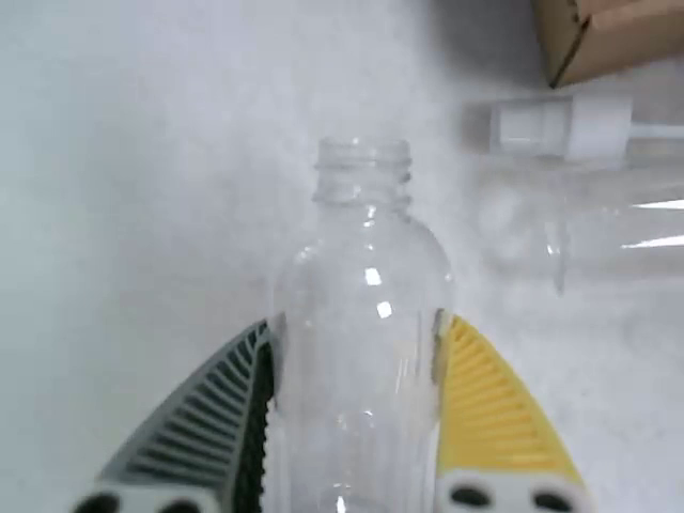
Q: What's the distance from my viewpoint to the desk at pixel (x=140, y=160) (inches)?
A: Close to 8.7 inches.
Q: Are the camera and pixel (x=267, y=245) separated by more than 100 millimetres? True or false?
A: true
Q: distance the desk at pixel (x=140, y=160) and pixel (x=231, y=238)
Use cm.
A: Roughly 5.7 centimetres in a straight line.
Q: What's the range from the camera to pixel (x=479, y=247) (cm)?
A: It's roughly 18.5 centimetres from the lens.
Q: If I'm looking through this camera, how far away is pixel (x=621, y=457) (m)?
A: Estimated at 0.176 metres.
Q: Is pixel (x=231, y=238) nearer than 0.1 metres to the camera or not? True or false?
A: false
